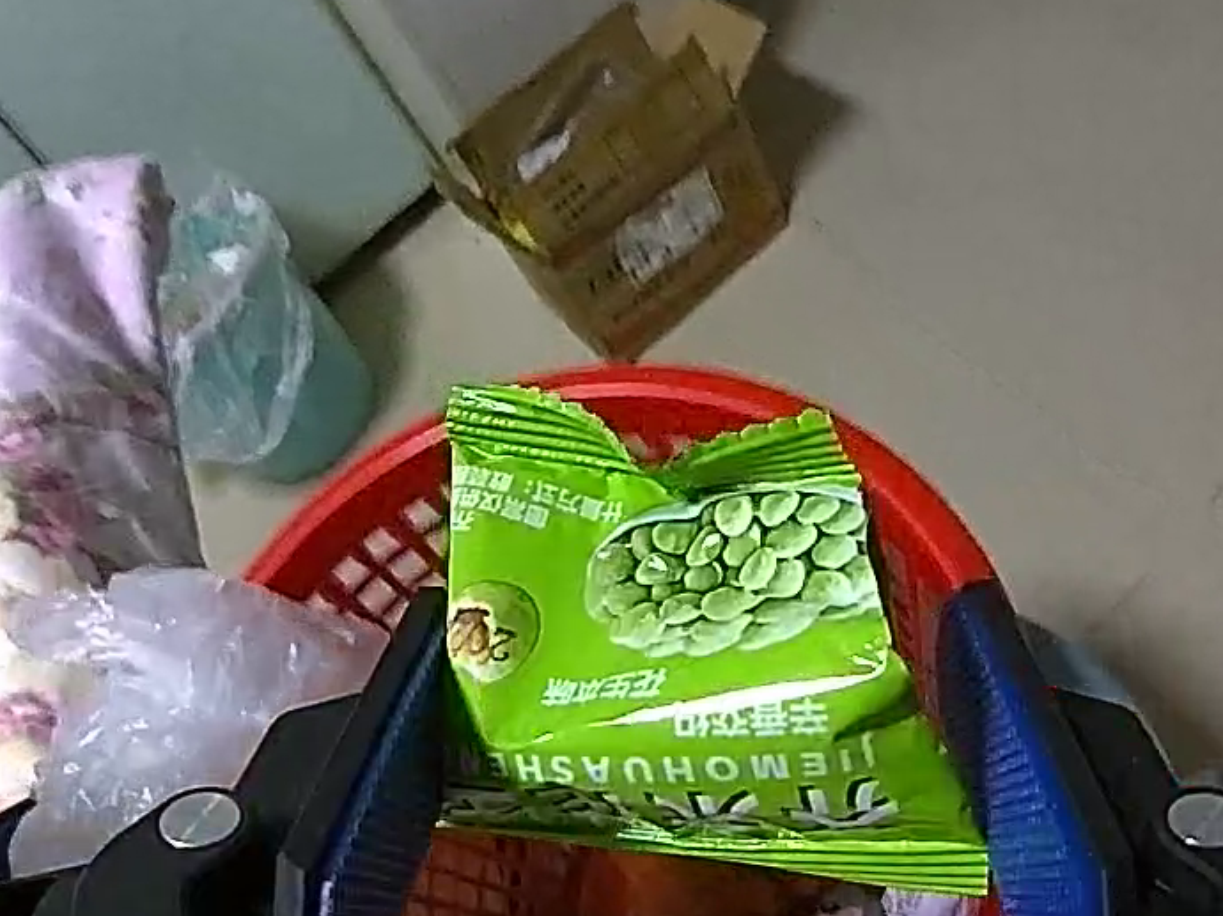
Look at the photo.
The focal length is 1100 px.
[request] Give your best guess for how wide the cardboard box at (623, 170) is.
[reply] 31.0cm
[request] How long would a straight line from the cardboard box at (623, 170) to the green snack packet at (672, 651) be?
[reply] 97.2cm
